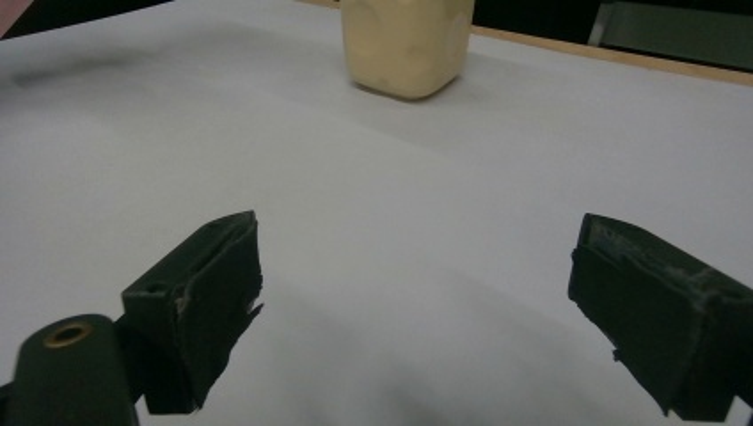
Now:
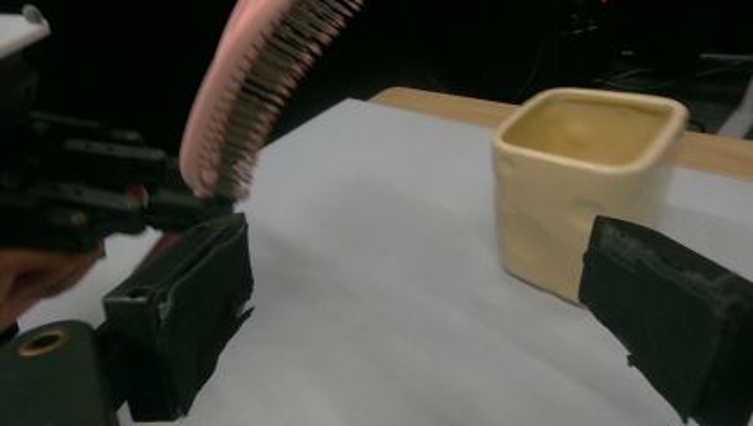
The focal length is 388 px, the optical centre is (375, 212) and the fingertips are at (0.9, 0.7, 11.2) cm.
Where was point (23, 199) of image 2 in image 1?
out of view
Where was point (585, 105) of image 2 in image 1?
out of view
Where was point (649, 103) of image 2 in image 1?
out of view
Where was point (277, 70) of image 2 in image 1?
out of view
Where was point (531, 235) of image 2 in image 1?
[368, 25]
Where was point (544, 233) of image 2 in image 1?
[377, 19]
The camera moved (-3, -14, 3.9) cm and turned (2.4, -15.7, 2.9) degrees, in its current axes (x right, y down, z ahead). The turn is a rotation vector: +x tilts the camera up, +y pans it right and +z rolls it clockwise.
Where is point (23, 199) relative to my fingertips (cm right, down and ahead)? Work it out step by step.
Match in image 1: out of view, so can't triangulate
Depth ~ 16.7 cm
Right of the camera ~ -15.3 cm
Down from the camera ~ -0.6 cm
Offset = (right, down, depth) - fingertips = (-15.3, -0.6, 16.7) - (0.9, 0.7, 11.2) = (-16.2, -1.3, 5.5) cm
Would the fingertips close on that exact spot? no
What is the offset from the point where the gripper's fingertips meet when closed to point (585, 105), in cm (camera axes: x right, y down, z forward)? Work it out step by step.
Match in image 1: out of view, so can't triangulate
Depth ~ 24.8 cm
Right of the camera = (x - centre x) * depth / focal length = (585 - 375) * 24.8 / 388 = 13.4 cm
Down from the camera = (y - centre y) * depth / focal length = (105 - 212) * 24.8 / 388 = -6.8 cm
Offset = (right, down, depth) - fingertips = (13.4, -6.8, 24.8) - (0.9, 0.7, 11.2) = (12.5, -7.5, 13.6) cm
Would the fingertips close on that exact spot? no
